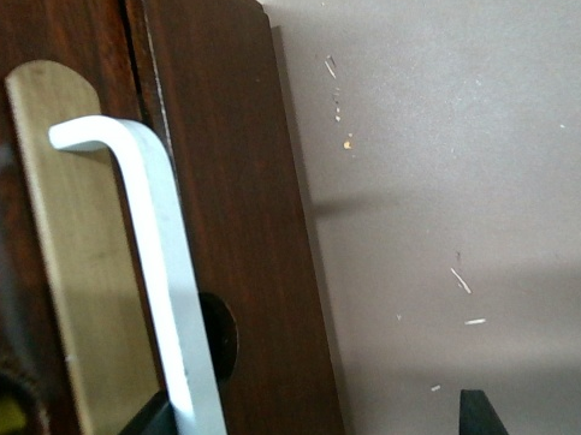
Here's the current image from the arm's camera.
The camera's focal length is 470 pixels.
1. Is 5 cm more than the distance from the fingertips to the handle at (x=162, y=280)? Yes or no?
No
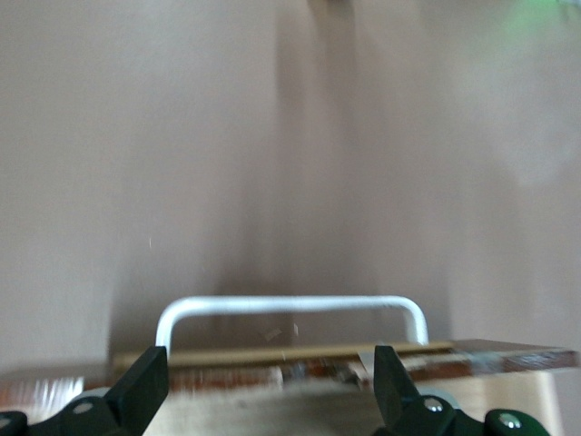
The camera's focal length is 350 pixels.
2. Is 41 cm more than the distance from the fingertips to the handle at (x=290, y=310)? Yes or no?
Yes
